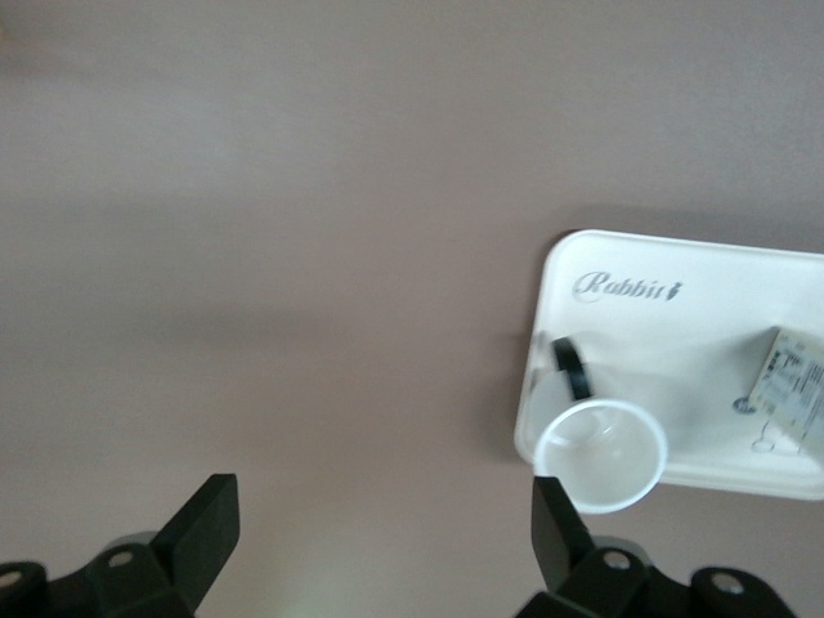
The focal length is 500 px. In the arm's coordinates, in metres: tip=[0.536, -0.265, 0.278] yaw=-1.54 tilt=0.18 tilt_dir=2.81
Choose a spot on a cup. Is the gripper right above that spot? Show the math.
Cup: pixel (601, 444)
Where the gripper would land: (424, 302)
Gap right in the picture ≈ 0.161 m
Gap up in the picture ≈ -0.135 m
Picture right, in the arm's axes = (cos(yaw), sin(yaw)) = (cos(-1.54), sin(-1.54)) = (0.031, -1.000)
Picture up, in the arm's axes = (-sin(yaw), cos(yaw)) = (1.000, 0.031)
Move = gap right × picture right + gap up × picture up = 0.161 × (0.031, -1.000) + (-0.135) × (1.000, 0.031) = (-0.130, -0.165) m
Goal = tip + move = (0.536, -0.265) + (-0.130, -0.165) = (0.406, -0.430) m
Distance to move = √((-0.130)² + (-0.165)²) = 0.210 m
Lined up (within 0.02 m)? 0.210 ≥ 0.02, so no
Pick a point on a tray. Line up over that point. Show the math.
Tray: pixel (674, 321)
Where the gripper would land: (424, 302)
Gap right in the picture ≈ 0.213 m
Gap up in the picture ≈ -0.018 m
Picture right, in the arm's axes = (cos(yaw), sin(yaw)) = (cos(-1.54), sin(-1.54)) = (0.031, -1.000)
Picture up, in the arm's axes = (-sin(yaw), cos(yaw)) = (1.000, 0.031)
Move = gap right × picture right + gap up × picture up = 0.213 × (0.031, -1.000) + (-0.018) × (1.000, 0.031) = (-0.011, -0.214) m
Goal = tip + move = (0.536, -0.265) + (-0.011, -0.214) = (0.525, -0.479) m
Distance to move = √((-0.011)² + (-0.214)²) = 0.214 m
Lined up before moving (within 0.02 m)? 0.214 ≥ 0.02, so no
